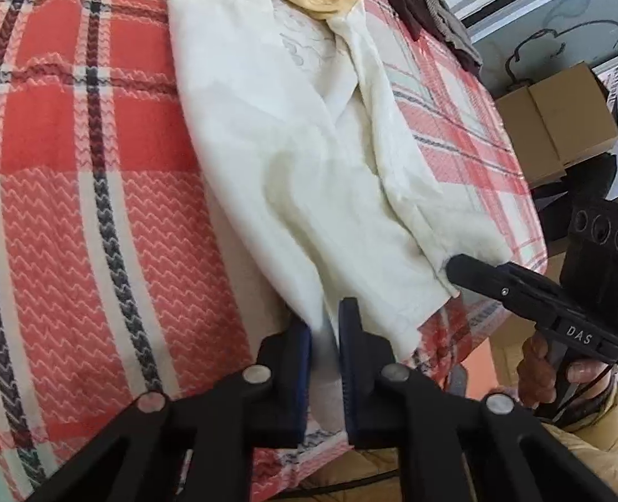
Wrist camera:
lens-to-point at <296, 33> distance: 19 cm
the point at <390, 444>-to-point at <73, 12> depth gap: 2 cm
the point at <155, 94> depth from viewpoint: 11 cm
